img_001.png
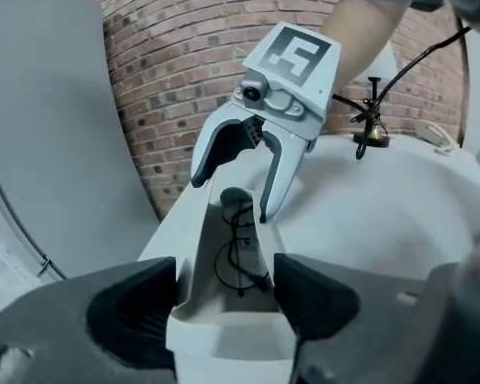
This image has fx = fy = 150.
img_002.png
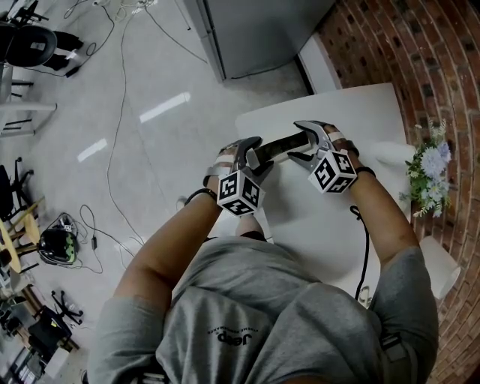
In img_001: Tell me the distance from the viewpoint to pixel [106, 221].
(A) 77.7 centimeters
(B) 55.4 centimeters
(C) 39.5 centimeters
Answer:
(C) 39.5 centimeters
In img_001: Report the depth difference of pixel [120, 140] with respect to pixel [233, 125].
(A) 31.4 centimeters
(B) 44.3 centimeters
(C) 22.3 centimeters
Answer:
(A) 31.4 centimeters
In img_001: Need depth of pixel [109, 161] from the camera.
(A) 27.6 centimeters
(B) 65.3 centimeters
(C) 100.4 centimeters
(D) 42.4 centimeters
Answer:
(D) 42.4 centimeters
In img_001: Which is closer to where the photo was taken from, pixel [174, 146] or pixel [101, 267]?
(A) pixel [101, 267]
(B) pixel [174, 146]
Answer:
(A) pixel [101, 267]
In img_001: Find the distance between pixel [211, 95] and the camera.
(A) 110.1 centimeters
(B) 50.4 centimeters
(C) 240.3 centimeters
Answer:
(B) 50.4 centimeters
